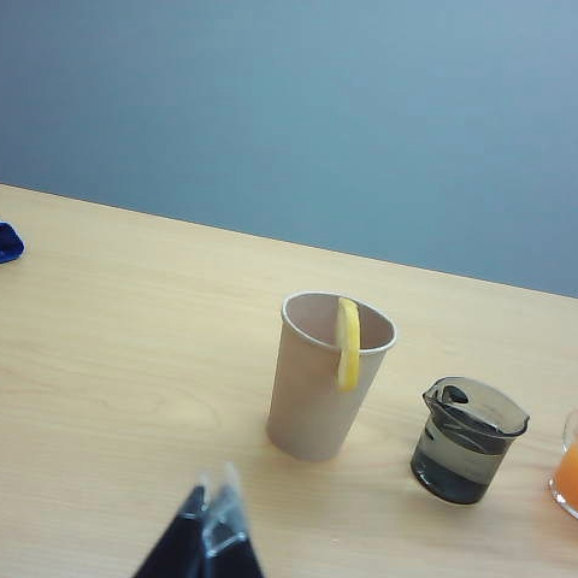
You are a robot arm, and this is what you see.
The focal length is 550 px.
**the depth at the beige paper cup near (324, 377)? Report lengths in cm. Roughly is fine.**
32 cm.

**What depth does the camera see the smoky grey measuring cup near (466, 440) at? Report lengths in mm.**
333 mm.

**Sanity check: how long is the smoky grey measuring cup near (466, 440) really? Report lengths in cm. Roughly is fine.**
8 cm.

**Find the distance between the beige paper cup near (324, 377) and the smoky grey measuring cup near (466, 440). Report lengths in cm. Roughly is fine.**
10 cm.

